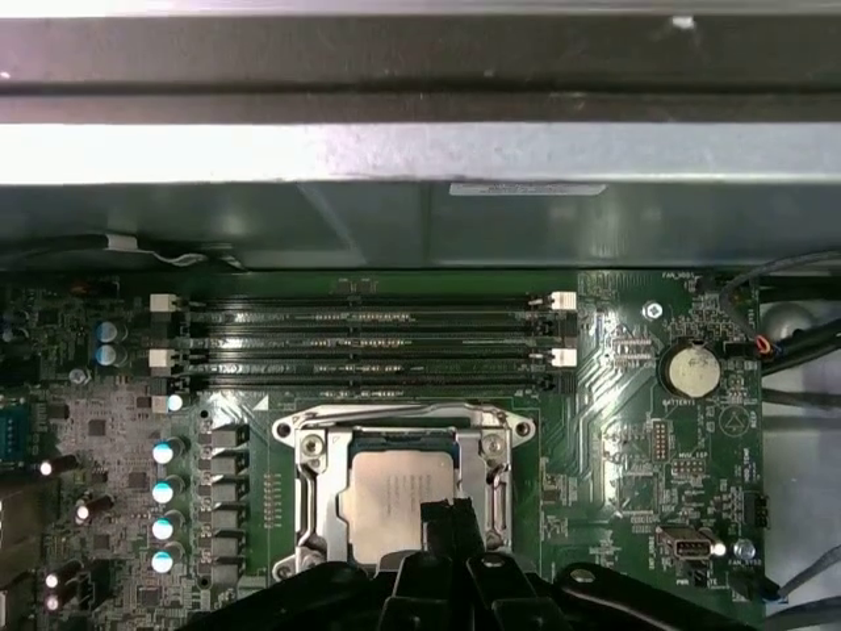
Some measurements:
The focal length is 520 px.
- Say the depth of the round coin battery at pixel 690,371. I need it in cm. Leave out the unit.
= 20.0
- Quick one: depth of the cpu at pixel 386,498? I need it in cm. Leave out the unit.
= 19.7
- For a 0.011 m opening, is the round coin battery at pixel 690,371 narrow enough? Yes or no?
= no
